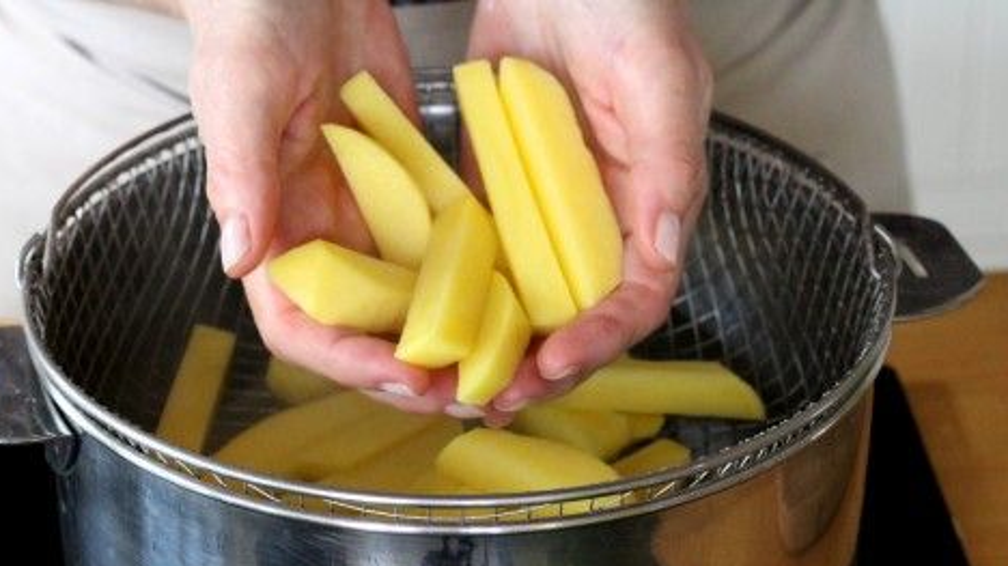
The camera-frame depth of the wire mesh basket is 0.960 m.
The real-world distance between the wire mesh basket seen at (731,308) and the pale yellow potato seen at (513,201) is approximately 0.122 m.
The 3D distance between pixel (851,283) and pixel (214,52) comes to 0.195 m.
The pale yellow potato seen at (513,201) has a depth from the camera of 0.862 m.
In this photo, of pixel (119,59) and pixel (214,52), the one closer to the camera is pixel (214,52).
